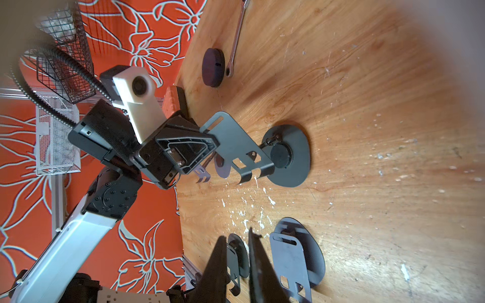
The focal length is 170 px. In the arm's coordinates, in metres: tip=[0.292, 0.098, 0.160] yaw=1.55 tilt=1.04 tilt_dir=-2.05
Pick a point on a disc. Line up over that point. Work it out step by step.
Disc: at (288, 154)
Spot straight below the gripper: (358, 195)
Offset right in the picture: about -0.087 m
Offset up in the picture: about 0.032 m
Picture right, in the arm's axes = (cos(yaw), sin(yaw)) = (cos(1.55), sin(1.55)) = (0.021, 1.000)
Picture up, in the arm's axes = (-sin(yaw), cos(yaw)) = (-1.000, 0.021)
Move = offset right * picture right + offset up * picture up = -0.087 * (0.021, 1.000) + 0.032 * (-1.000, 0.021) = (-0.034, -0.086) m
Goal = tip + move = (0.292, 0.098) + (-0.034, -0.086) = (0.258, 0.012) m
Length of the move = sqrt((-0.034)^2 + (-0.086)^2) = 0.092 m
Already lined up (within 0.02 m)? 0.092 >= 0.02, so no
